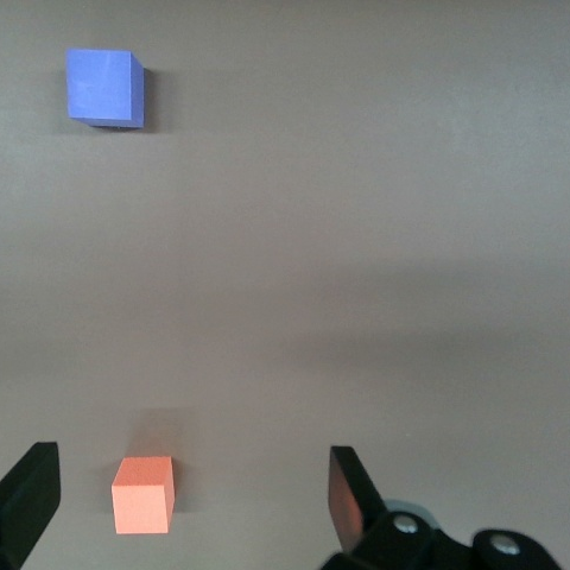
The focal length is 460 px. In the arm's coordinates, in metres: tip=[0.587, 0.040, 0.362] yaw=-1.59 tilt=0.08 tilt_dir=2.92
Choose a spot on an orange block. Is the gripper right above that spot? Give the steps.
Orange block: at (143, 486)
Going straight down, the gripper lands at: (220, 278)
Offset right in the picture ≈ -0.091 m
Offset up in the picture ≈ -0.228 m
Picture right, in the arm's axes = (cos(yaw), sin(yaw)) = (cos(-1.59), sin(-1.59)) = (-0.019, -1.000)
Picture up, in the arm's axes = (-sin(yaw), cos(yaw)) = (1.000, -0.019)
Move = offset right · picture right + offset up · picture up = -0.091 · (-0.019, -1.000) + (-0.228) · (1.000, -0.019) = (-0.226, 0.095) m
New position = tip + move = (0.587, 0.040) + (-0.226, 0.095) = (0.361, 0.135) m
Distance to move = √((-0.226)² + 0.095²) = 0.245 m
Lined up (within 0.02 m)? 0.245 ≥ 0.02, so no
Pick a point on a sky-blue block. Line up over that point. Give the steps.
Sky-blue block: at (105, 77)
Going straight down, the gripper lands at: (220, 278)
Offset right in the picture ≈ -0.101 m
Offset up in the picture ≈ 0.198 m
Picture right, in the arm's axes = (cos(yaw), sin(yaw)) = (cos(-1.59), sin(-1.59)) = (-0.019, -1.000)
Picture up, in the arm's axes = (-sin(yaw), cos(yaw)) = (1.000, -0.019)
Move = offset right · picture right + offset up · picture up = -0.101 · (-0.019, -1.000) + 0.198 · (1.000, -0.019) = (0.200, 0.097) m
New position = tip + move = (0.587, 0.040) + (0.200, 0.097) = (0.787, 0.137) m
Distance to move = √(0.200² + 0.097²) = 0.222 m
Lined up already (within 0.02 m)? 0.222 ≥ 0.02, so no
